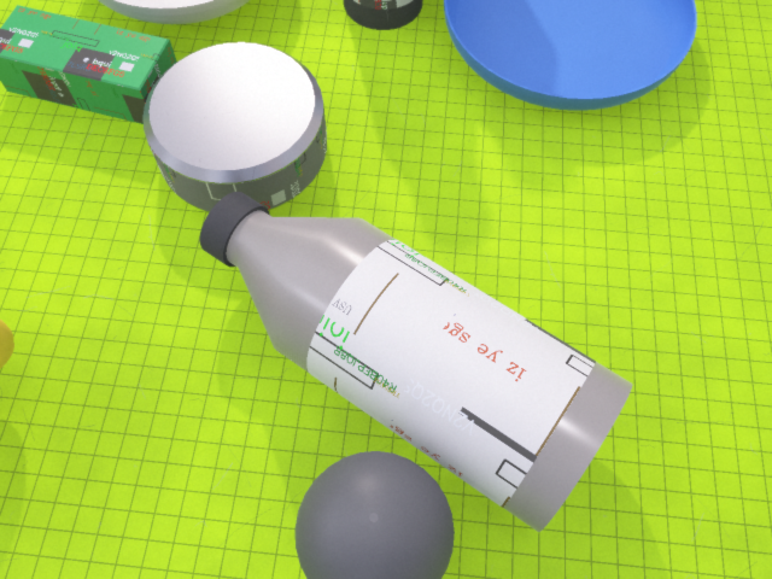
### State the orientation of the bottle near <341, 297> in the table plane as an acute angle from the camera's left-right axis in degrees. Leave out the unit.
35

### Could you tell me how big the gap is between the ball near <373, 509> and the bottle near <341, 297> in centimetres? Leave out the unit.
0.6

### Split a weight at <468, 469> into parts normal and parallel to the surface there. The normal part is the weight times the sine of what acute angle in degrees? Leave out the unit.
13

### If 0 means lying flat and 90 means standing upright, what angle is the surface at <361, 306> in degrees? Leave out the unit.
19

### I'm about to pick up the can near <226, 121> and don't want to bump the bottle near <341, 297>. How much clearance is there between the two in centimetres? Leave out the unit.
1.0

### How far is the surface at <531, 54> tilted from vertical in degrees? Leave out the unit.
90

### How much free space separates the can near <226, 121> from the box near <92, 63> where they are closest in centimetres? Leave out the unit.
0.7

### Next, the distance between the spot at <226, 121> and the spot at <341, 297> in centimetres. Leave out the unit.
12.3

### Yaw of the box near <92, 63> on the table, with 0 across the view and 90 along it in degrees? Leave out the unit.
16

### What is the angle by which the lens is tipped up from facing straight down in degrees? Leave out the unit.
27

